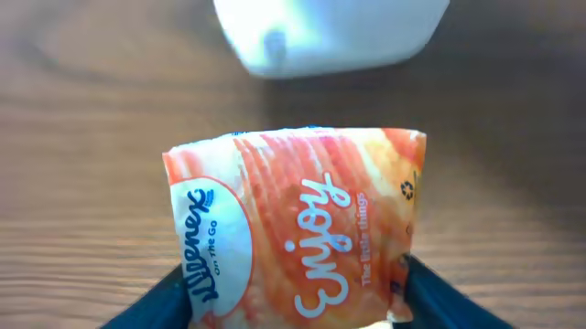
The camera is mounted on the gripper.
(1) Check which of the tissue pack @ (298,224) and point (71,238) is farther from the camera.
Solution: point (71,238)
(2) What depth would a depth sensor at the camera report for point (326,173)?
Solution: about 0.069 m
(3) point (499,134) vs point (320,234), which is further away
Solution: point (499,134)
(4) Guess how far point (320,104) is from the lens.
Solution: about 0.164 m
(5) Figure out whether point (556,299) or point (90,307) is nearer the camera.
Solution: point (556,299)
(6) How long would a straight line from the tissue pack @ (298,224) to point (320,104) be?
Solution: about 0.107 m
